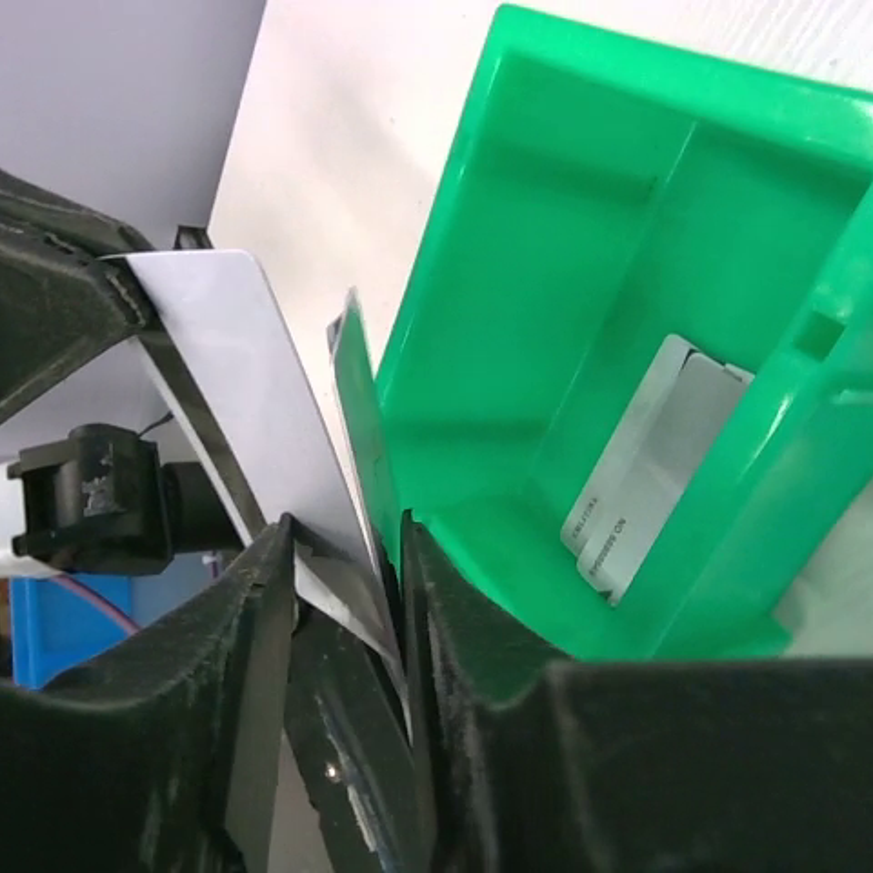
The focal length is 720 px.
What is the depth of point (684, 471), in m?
0.221
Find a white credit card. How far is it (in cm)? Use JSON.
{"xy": [704, 395], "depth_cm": 21.5}
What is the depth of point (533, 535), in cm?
26.4
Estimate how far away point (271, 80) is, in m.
0.484
